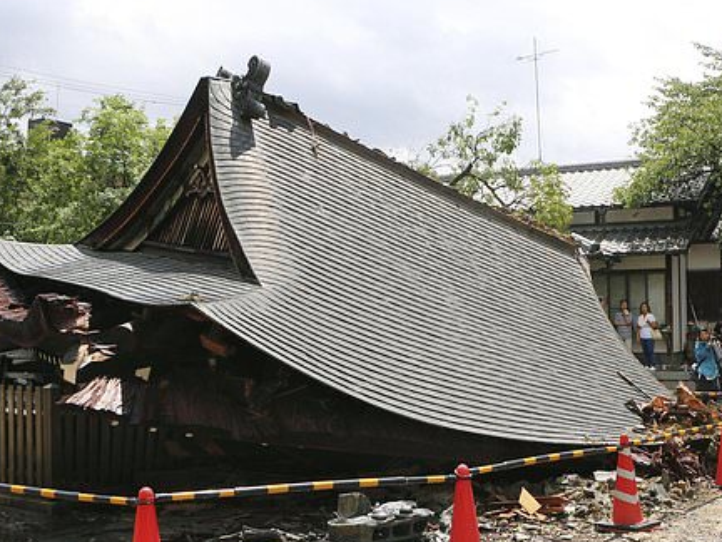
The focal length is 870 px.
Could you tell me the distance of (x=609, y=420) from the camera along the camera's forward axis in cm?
876

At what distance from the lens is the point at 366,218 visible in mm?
10098

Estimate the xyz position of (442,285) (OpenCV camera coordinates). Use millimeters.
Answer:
(917, 161, 9745)

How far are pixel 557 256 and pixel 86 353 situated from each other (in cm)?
805

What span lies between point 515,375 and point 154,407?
12.2 ft

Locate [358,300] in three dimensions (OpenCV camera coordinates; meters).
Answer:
(-0.02, 0.29, 8.52)

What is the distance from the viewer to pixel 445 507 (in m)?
7.43

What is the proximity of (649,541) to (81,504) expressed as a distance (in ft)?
17.4

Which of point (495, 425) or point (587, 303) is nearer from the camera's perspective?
point (495, 425)

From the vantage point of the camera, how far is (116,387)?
6912 millimetres

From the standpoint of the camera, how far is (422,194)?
459 inches

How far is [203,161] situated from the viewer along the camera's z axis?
32.2 ft

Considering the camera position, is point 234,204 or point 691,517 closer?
point 691,517

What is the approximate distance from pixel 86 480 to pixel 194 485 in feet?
3.50

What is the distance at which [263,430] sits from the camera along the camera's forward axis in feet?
23.3

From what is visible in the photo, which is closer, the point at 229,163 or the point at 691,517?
the point at 691,517

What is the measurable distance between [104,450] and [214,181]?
2955mm

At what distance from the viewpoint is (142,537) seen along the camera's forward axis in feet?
15.9

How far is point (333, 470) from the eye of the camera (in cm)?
843

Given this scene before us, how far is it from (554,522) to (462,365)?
6.11 feet

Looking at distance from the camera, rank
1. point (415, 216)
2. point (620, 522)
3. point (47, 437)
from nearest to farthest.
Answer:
point (620, 522) → point (47, 437) → point (415, 216)

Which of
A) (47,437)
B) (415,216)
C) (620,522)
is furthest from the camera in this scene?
(415,216)

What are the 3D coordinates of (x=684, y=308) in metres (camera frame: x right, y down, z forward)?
(8.28, 0.96, 21.74)
